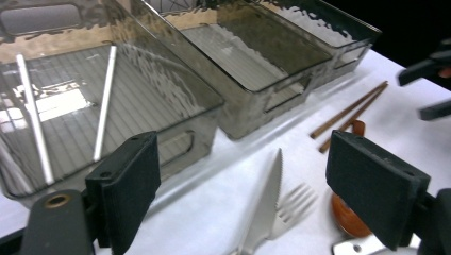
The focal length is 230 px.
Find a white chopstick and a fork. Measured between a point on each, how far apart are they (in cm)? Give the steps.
White chopstick: at (112, 61), depth ≈ 31.2 cm
Fork: at (295, 204), depth ≈ 23.1 cm
Difference in the image plane ≈ 27.9 cm
Depth difference = 31.2 - 23.1 = 8.1 cm
Total distance = sqrt(difference in the image plane^2 + depth difference^2) = sqrt(27.9^2 + 8.1^2) = 29.1 cm
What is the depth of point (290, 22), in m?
0.331
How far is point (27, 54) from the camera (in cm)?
29.6
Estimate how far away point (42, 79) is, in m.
0.278
